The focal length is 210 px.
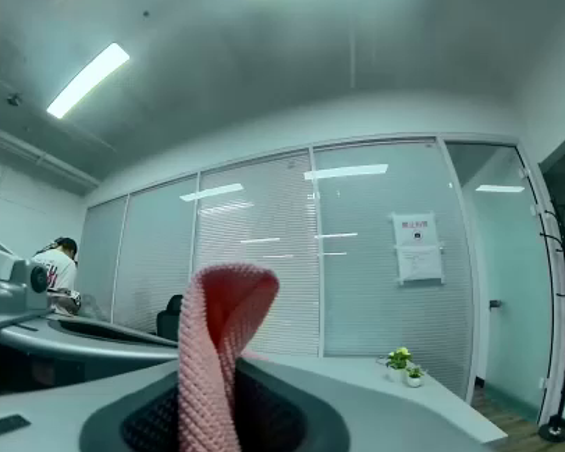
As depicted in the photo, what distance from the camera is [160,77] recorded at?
1916 mm

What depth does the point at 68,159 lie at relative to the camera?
76.66 inches

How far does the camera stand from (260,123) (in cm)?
195.3

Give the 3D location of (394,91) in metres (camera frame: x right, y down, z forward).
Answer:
(1.102, -1.253, 1.826)

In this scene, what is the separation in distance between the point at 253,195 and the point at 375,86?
1.583 meters

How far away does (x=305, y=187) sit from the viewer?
167.8cm

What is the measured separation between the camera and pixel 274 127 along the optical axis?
1.906 meters

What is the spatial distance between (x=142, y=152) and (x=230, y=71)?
57.18 inches

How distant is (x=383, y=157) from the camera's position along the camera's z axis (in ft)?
5.378

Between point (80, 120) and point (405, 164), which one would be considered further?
point (80, 120)

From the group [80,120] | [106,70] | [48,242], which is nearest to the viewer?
[106,70]

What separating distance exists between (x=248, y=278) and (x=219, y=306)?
0.77 inches

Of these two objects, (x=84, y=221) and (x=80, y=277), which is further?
(x=84, y=221)

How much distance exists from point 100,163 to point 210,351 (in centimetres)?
372.8

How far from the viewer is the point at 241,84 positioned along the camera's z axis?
2.206m

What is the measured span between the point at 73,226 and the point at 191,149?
6.842 ft

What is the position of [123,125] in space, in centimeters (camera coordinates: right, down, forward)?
(-213.1, -151.1, 228.3)

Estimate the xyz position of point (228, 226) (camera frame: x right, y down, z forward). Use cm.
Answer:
(-43.6, -0.3, 169.4)

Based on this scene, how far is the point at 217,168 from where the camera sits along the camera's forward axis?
6.205ft

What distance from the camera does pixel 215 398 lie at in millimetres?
58

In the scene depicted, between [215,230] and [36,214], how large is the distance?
2.512 meters

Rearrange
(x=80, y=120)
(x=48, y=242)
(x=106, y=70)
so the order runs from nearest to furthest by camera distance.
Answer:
(x=106, y=70)
(x=48, y=242)
(x=80, y=120)
